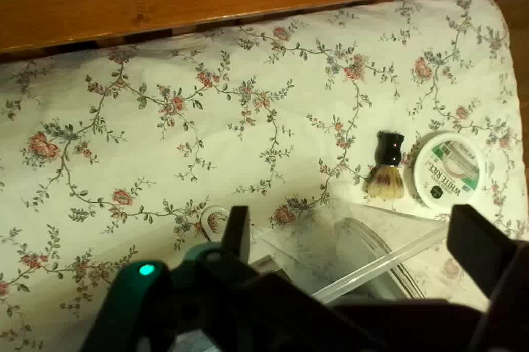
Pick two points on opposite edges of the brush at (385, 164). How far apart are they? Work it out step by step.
Real span ~ 10.5 cm
Endpoints: (385, 199), (386, 132)
Apparent span = sqrt((386 - 385)**2 + (199 - 132)**2) = 67 px
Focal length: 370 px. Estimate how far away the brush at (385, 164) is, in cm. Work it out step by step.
Distance = focal length * real span / apparent span = 370 * 10.5 / 67 = 58.0 cm
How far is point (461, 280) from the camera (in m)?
0.672
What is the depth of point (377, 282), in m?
0.414
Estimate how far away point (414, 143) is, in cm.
61.5
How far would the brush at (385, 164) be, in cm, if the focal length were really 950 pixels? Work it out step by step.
Distance = focal length * real span / apparent span = 950 * 10.5 / 67 = 148.9 cm
